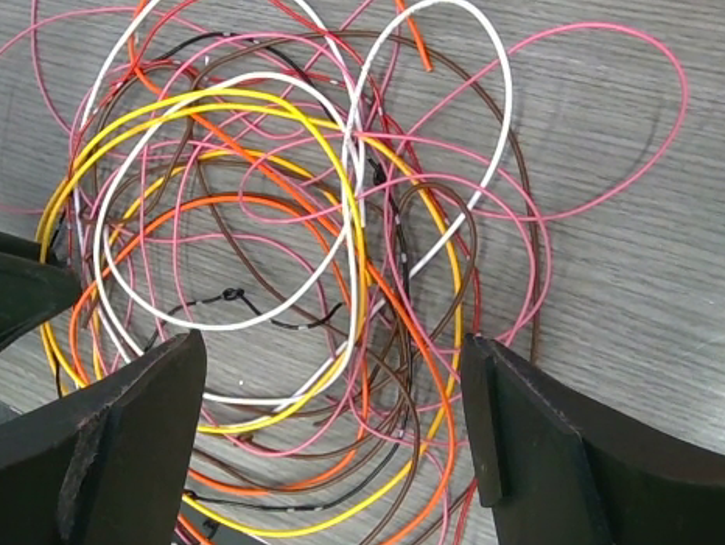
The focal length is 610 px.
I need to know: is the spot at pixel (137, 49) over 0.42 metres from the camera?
nope
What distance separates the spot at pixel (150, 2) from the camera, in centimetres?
23.2
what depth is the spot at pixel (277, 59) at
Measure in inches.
8.7
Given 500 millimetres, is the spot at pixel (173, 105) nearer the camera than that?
yep
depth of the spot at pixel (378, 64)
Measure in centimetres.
21.0
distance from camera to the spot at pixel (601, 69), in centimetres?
18.9
